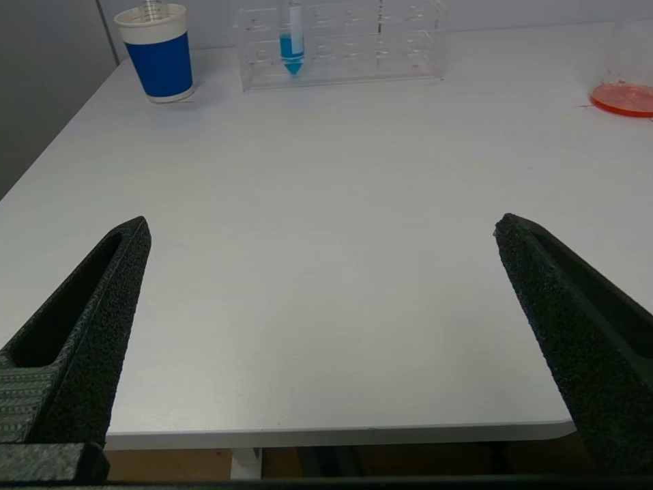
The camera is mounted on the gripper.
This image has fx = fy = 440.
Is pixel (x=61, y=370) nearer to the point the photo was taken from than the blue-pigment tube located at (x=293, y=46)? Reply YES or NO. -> YES
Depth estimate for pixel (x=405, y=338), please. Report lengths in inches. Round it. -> 10 in
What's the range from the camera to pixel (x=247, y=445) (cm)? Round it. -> 22 cm
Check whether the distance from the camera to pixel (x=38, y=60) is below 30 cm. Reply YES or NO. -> NO
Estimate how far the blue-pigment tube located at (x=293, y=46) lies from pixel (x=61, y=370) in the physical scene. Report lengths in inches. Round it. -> 20 in
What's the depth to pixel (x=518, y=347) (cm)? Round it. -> 25 cm
